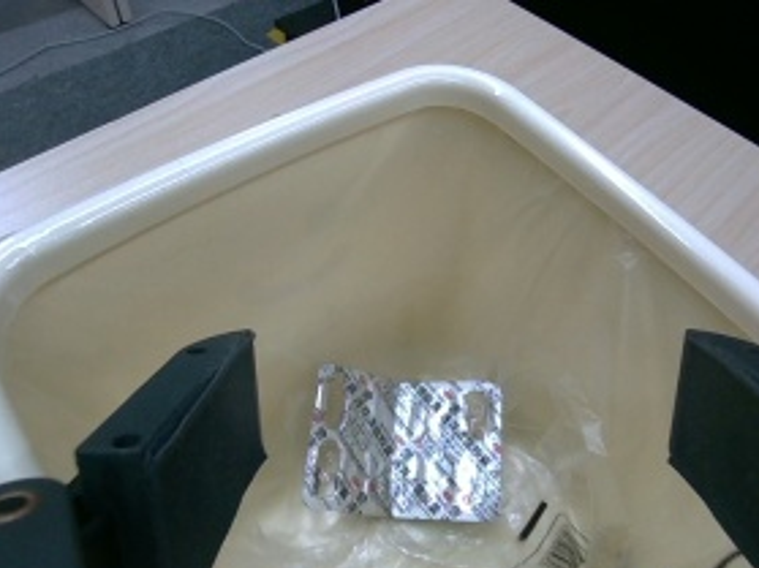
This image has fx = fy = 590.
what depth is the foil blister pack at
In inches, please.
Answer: Approx. 9.6 inches
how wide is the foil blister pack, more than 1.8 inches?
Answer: Yes
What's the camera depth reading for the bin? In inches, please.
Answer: Approx. 8.4 inches
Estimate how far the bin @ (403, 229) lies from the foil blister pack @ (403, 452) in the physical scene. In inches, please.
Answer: Approx. 3.6 inches
